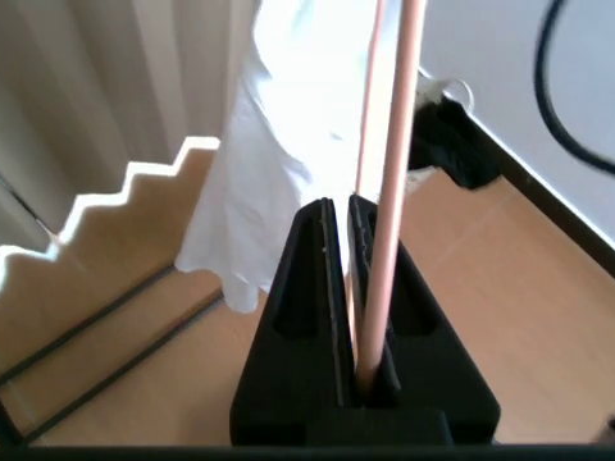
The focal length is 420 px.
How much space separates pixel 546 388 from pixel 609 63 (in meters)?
0.952

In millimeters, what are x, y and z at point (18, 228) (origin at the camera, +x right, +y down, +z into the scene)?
(-706, -5, 1017)

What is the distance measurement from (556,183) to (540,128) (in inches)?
8.37

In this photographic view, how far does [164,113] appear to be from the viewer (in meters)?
1.121

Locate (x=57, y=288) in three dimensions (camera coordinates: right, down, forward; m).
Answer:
(-0.689, 0.160, 1.147)

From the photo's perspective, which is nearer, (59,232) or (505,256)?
(59,232)

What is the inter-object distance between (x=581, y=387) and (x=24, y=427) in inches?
60.36

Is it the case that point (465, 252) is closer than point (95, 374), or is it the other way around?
point (95, 374)

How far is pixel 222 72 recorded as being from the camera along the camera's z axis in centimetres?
116.6

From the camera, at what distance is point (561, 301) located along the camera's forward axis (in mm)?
1395

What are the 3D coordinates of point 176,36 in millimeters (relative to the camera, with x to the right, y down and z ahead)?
(-324, -480, 1028)

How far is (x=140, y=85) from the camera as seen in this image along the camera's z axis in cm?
100.9

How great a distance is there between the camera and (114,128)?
3.656ft

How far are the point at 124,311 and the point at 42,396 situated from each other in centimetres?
27.1

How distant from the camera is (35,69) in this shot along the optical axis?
80.6 centimetres

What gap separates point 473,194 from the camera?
156.1 centimetres

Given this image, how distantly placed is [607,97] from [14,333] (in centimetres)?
176.2

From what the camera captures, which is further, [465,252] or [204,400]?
[465,252]

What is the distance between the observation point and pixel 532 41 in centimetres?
127.9

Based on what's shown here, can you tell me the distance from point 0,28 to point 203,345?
828mm

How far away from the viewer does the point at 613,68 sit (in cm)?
115.3
